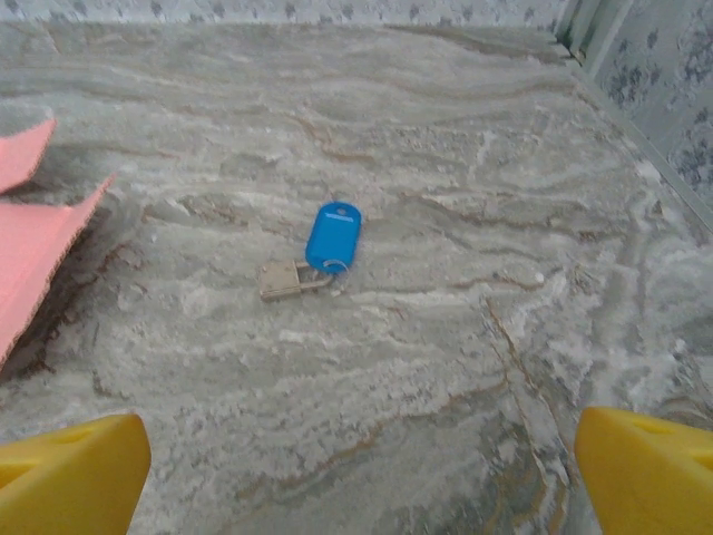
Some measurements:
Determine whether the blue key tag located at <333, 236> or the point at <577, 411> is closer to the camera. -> the point at <577, 411>
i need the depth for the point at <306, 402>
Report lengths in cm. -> 16.1 centimeters
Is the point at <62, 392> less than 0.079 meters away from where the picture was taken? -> no
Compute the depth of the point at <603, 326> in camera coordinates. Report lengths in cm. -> 19.0 centimeters
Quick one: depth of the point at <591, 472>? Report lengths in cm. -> 9.0 centimeters
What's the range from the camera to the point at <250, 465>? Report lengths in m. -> 0.146 meters
